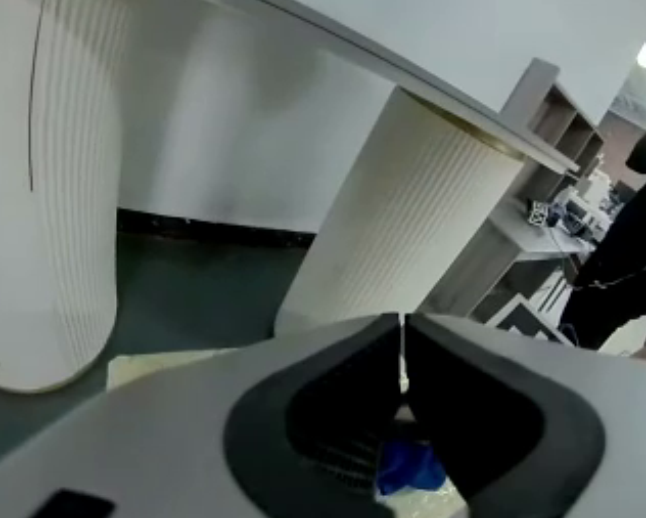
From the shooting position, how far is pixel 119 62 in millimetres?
287

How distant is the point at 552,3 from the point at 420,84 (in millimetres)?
1094

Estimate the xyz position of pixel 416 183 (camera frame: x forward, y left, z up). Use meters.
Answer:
(0.459, -0.144, 0.115)

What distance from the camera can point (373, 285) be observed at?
1.981 feet

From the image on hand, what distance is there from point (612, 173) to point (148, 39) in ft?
22.782

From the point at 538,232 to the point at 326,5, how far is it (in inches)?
47.31

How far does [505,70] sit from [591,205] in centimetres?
314.4

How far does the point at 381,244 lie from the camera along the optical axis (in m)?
0.547

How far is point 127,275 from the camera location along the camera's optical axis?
810 mm

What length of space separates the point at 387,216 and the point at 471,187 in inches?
5.86

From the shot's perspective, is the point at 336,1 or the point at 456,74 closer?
the point at 336,1

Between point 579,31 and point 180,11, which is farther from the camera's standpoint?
point 579,31

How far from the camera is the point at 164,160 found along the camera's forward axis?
76.6 centimetres

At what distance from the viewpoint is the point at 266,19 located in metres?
0.184

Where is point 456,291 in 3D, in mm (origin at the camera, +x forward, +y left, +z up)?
(1228, -539, -155)

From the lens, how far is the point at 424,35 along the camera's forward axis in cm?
67.7

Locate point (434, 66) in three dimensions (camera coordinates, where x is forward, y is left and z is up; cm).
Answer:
(75.8, -32.0, 56.9)

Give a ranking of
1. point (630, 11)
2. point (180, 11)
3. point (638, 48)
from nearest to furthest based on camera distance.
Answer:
1. point (180, 11)
2. point (630, 11)
3. point (638, 48)

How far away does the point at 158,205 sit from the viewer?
2.817 ft

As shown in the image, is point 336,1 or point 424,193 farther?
point 336,1

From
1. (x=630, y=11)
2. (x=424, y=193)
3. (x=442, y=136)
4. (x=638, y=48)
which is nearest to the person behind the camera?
(x=442, y=136)

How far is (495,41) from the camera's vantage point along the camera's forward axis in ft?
2.409

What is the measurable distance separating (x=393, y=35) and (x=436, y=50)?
6.35 inches
